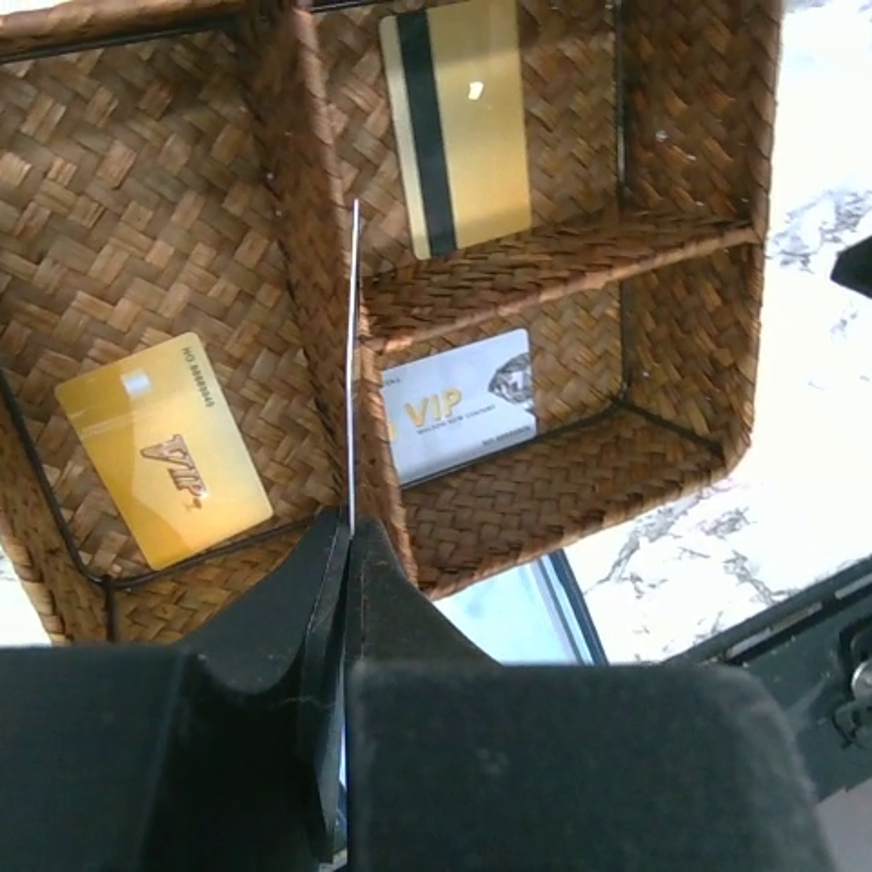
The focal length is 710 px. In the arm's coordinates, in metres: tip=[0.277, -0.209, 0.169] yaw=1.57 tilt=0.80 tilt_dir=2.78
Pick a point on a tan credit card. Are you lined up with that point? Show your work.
Tan credit card: at (151, 422)
Going straight down, the gripper lands at: (238, 444)
Offset right in the picture ~ -0.033 m
Offset up in the picture ~ 0.011 m
Picture right, in the arm's axes = (cos(yaw), sin(yaw)) = (cos(1.57), sin(1.57)) = (0.001, 1.000)
Picture up, in the arm's axes = (-sin(yaw), cos(yaw)) = (-1.000, 0.001)
Move = offset right * picture right + offset up * picture up = -0.033 * (0.001, 1.000) + 0.011 * (-1.000, 0.001) = (-0.011, -0.033) m
New position = tip + move = (0.277, -0.209) + (-0.011, -0.033) = (0.266, -0.242) m
Length of the move = sqrt((-0.011)**2 + (-0.033)**2) = 0.035 m
Lined up (within 0.02 m)? 0.035 >= 0.02, so no
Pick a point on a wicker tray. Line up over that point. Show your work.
Wicker tray: at (124, 177)
Going straight down, the gripper lands at: (238, 444)
Offset right in the picture ~ -0.039 m
Offset up in the picture ~ 0.095 m
Picture right, in the arm's axes = (cos(yaw), sin(yaw)) = (cos(1.57), sin(1.57)) = (0.001, 1.000)
Picture up, in the arm's axes = (-sin(yaw), cos(yaw)) = (-1.000, 0.001)
Move = offset right * picture right + offset up * picture up = -0.039 * (0.001, 1.000) + 0.095 * (-1.000, 0.001) = (-0.095, -0.039) m
New position = tip + move = (0.277, -0.209) + (-0.095, -0.039) = (0.182, -0.248) m
Length of the move = sqrt((-0.095)**2 + (-0.039)**2) = 0.103 m
Already lined up (within 0.02 m)? 0.103 >= 0.02, so no
